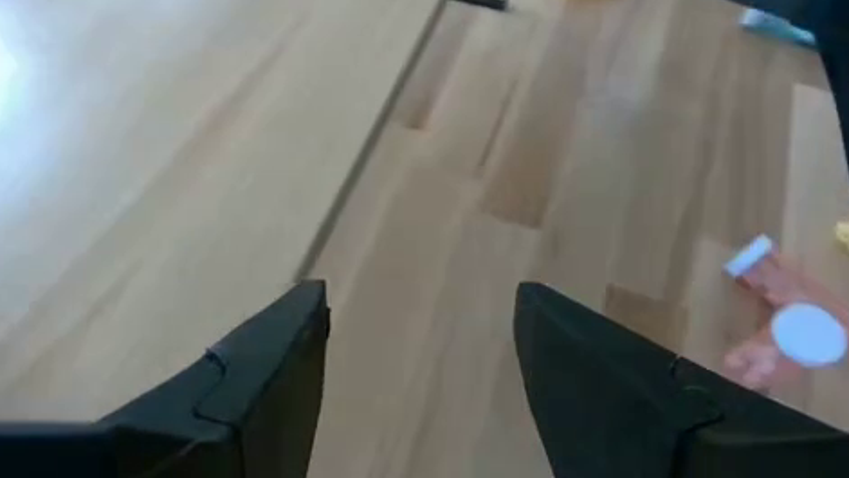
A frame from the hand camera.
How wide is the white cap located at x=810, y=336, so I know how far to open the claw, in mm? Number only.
31
